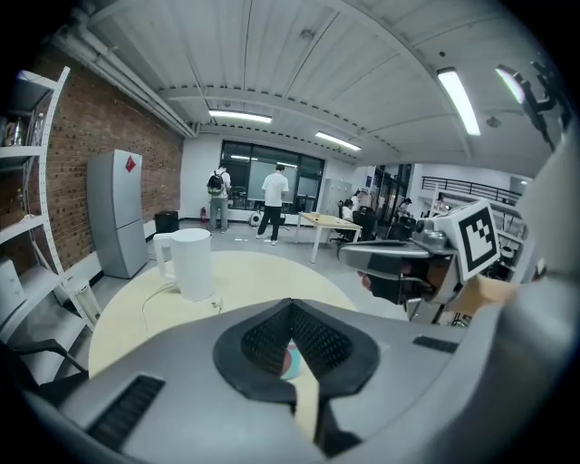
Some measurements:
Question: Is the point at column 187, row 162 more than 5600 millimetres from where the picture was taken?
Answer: No

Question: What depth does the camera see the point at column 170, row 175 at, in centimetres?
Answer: 285.0 centimetres from the camera.

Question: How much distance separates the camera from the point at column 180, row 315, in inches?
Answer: It's roughly 13.7 inches from the lens.

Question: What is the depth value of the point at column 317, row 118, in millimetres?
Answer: It's 2259 millimetres away.

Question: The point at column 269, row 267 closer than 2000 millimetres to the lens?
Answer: Yes

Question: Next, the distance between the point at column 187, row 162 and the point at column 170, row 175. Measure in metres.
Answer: About 0.843 metres, straight-line.

